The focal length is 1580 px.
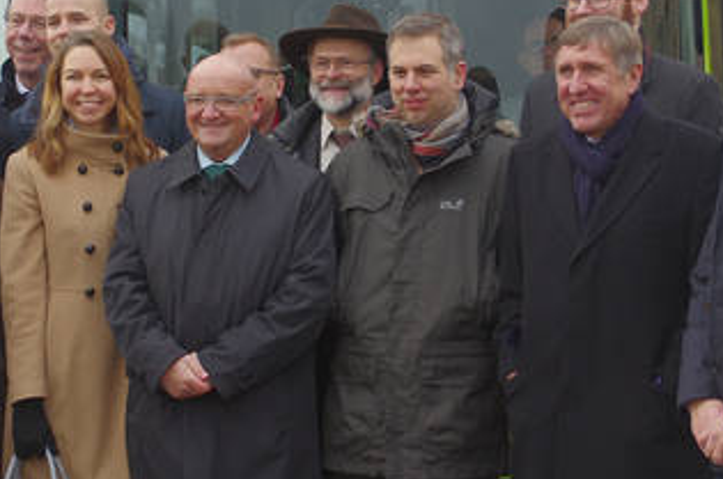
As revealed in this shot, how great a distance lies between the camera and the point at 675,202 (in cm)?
411

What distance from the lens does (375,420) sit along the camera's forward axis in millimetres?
4444

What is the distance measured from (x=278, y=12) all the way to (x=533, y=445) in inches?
75.8

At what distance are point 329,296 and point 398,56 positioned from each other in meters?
0.70

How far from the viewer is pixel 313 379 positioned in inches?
179

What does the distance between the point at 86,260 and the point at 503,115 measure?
150 centimetres

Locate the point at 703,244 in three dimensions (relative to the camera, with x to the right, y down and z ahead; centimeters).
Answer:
(85, 1, 403)

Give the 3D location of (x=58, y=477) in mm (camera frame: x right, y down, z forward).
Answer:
(-862, 679, 4496)

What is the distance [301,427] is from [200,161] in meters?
0.81

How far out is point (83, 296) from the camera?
4.60 meters

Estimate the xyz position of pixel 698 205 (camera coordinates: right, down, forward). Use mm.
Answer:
(864, -91, 4115)

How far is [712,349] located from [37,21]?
265cm

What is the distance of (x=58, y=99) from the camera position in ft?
15.2

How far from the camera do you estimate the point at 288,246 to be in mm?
4438

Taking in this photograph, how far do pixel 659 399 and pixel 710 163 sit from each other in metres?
0.62

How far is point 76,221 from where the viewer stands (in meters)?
4.60

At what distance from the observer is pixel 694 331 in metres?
3.94

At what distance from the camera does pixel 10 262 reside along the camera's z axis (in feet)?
14.9

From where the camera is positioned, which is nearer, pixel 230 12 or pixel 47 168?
pixel 47 168

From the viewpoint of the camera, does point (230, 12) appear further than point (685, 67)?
Yes
